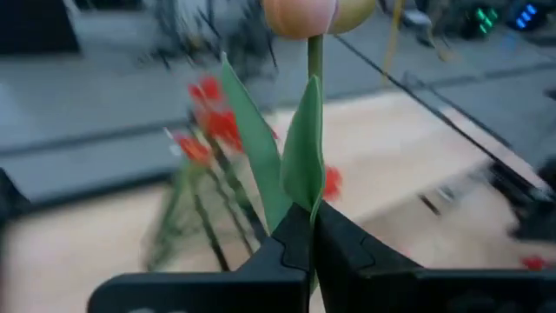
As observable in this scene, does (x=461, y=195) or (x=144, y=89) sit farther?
(x=144, y=89)

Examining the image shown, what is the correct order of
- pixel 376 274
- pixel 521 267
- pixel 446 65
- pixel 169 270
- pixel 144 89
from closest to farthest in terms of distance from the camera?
pixel 376 274, pixel 169 270, pixel 521 267, pixel 144 89, pixel 446 65

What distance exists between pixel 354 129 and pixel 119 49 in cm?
256.6

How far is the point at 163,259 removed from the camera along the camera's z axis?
1.263ft

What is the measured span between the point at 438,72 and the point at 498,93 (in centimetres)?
69.9

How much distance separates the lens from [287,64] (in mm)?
2716

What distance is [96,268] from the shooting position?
1.184 ft

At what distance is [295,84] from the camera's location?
97.75 inches

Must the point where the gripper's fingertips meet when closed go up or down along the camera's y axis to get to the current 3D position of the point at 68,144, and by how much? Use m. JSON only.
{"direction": "up", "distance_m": 0.101}

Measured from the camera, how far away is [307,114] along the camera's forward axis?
9.7 centimetres

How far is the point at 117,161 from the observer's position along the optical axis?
154.8cm

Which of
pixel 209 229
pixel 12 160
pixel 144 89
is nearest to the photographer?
pixel 209 229

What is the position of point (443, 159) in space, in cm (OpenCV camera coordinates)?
(24.6, 0.0, 42.1)

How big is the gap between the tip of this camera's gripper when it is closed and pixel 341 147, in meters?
0.290

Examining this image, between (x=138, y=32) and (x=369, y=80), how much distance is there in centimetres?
226.4

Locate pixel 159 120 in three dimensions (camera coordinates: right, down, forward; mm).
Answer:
(-790, -255, 1833)

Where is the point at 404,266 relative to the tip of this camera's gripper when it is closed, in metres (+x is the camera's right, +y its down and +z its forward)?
(0.015, 0.003, -0.052)

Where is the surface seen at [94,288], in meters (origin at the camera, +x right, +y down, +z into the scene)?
(-0.230, 0.159, 0.344)

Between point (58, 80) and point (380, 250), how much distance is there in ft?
8.192

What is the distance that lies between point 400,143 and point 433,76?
3330mm

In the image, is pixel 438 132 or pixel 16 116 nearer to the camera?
pixel 438 132

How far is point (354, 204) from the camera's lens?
320mm

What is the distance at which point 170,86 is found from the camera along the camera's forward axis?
6.948ft

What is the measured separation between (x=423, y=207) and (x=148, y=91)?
200.9 centimetres

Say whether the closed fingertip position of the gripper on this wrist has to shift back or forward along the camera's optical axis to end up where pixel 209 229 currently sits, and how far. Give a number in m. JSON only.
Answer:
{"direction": "forward", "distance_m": 0.320}

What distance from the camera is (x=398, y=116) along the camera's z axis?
18.92 inches

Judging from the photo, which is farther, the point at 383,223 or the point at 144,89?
the point at 144,89
